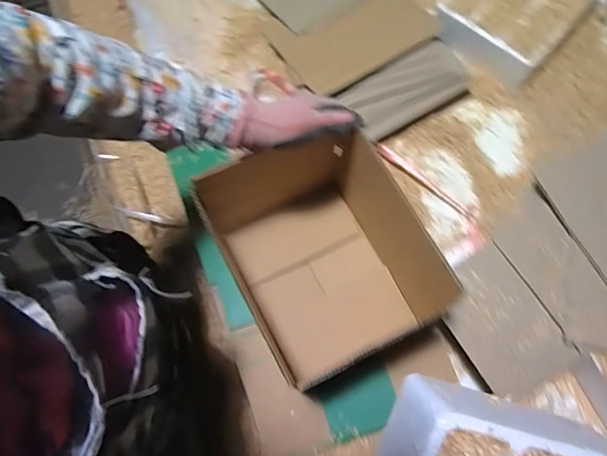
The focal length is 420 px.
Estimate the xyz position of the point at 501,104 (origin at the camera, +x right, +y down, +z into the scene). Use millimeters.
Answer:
(327, -202, 693)

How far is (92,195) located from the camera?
1.536m

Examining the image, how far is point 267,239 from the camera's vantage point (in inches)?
24.19

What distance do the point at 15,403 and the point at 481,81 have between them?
0.720 meters

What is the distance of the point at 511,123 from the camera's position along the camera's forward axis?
2.242ft

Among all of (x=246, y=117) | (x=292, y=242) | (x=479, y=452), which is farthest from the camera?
(x=292, y=242)

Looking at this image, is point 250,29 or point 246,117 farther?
point 250,29

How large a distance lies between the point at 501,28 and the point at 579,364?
1.670 ft

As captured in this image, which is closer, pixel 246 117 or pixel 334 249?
pixel 246 117

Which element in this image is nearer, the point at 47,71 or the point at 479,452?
the point at 479,452

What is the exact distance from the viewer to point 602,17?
0.732 metres

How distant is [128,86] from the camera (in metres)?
0.362

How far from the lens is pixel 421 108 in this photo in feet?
2.170

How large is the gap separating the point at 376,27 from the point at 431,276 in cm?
45.7

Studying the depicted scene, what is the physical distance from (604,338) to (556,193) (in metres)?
0.210

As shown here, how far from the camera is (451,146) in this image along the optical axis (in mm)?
672

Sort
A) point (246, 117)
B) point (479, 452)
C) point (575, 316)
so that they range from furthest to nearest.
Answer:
point (575, 316) > point (246, 117) > point (479, 452)

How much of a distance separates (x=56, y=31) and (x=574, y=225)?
620mm

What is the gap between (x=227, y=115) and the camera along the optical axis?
0.418 m

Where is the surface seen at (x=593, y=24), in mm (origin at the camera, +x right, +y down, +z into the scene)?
(499, -347, 723)

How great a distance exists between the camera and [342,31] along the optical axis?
0.733 m

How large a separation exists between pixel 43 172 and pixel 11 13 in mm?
1393

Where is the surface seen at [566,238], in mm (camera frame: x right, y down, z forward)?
(347, 15, 540)
